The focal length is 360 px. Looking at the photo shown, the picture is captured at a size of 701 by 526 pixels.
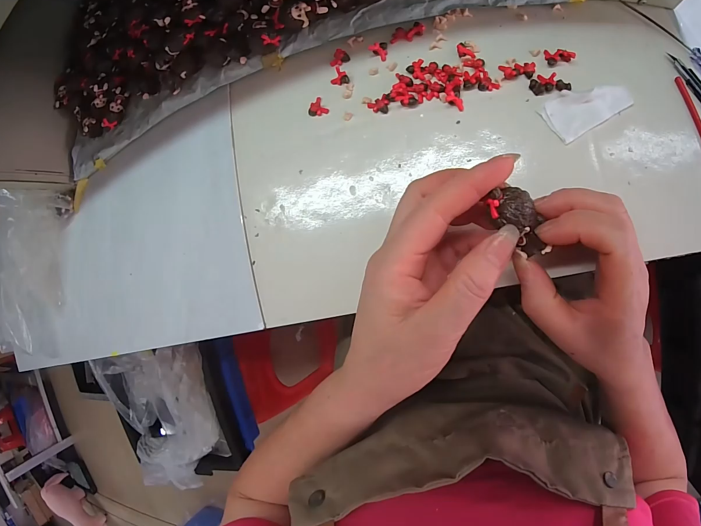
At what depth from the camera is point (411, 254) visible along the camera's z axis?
16.8 cm

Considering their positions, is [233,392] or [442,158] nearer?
[442,158]

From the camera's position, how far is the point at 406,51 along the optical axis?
0.232 m

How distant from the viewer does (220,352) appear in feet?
1.821

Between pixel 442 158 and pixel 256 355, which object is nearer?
pixel 442 158

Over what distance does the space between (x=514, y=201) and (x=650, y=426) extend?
0.223 meters

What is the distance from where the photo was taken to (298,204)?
0.261m

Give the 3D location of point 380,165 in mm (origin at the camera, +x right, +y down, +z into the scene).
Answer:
(19, -68, 242)

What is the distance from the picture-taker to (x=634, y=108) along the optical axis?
0.600 feet

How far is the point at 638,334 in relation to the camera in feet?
0.500

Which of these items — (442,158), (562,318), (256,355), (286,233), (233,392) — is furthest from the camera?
(256,355)

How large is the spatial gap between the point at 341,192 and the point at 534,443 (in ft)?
0.708

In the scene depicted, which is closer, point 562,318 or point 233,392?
point 562,318

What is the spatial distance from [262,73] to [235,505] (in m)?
0.366

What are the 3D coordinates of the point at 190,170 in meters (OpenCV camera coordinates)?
(-0.141, -0.083, 0.285)

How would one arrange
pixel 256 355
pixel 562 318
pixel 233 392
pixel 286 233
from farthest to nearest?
pixel 256 355 > pixel 233 392 > pixel 286 233 > pixel 562 318

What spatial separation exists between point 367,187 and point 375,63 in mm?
99

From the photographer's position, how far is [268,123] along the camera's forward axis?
0.266 meters

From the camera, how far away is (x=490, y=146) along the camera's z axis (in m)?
0.220

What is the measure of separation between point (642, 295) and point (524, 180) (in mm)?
109

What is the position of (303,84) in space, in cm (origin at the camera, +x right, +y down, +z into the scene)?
(-4.1, -14.1, 25.7)

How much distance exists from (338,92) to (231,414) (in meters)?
0.528

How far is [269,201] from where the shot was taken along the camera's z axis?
26.8 cm
